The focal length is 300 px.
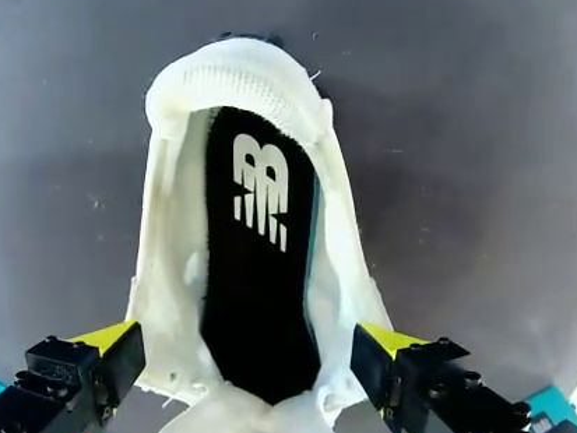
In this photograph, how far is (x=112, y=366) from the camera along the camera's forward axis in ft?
0.229

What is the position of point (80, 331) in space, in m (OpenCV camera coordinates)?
(-0.189, 0.109, 0.209)

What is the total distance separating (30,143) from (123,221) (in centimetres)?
11.1

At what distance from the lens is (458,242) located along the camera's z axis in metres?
0.206

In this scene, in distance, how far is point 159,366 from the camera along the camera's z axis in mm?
103

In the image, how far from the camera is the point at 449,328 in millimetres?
229

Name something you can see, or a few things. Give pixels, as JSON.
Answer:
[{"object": "black insole", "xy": [256, 278]}, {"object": "shoe", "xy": [171, 236]}]

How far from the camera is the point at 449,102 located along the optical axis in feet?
0.587

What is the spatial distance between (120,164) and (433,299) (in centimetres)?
26.0

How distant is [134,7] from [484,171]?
28.4 centimetres

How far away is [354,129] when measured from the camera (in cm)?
18.0

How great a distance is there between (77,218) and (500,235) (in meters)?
0.346

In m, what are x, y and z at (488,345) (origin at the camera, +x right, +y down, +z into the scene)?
(0.220, 0.135, 0.242)

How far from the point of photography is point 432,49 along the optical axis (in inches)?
6.63

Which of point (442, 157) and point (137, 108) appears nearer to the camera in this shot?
point (137, 108)

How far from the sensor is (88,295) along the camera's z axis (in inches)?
7.85
